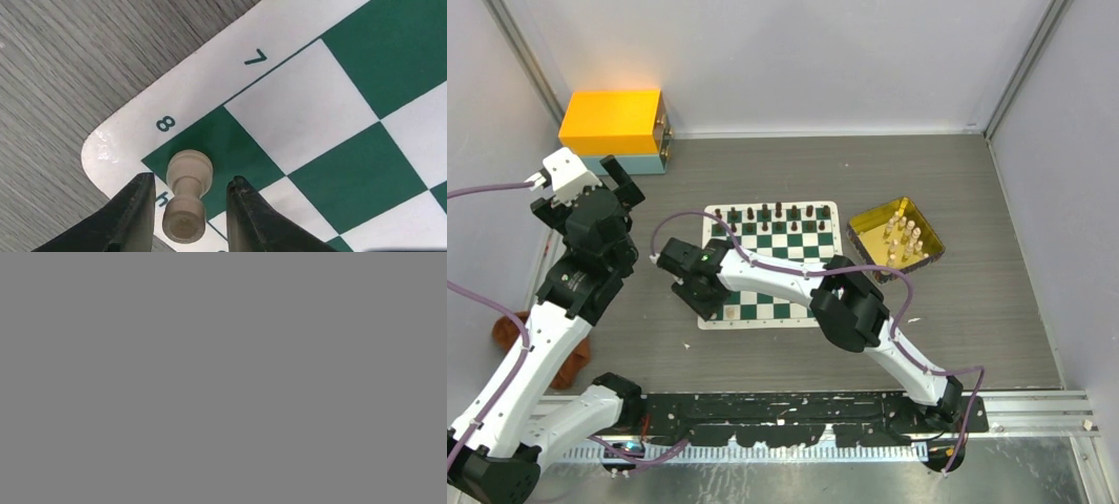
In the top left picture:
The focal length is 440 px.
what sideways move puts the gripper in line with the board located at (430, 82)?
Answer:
Right: 0.077 m
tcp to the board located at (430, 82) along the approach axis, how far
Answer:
Around 0.016 m
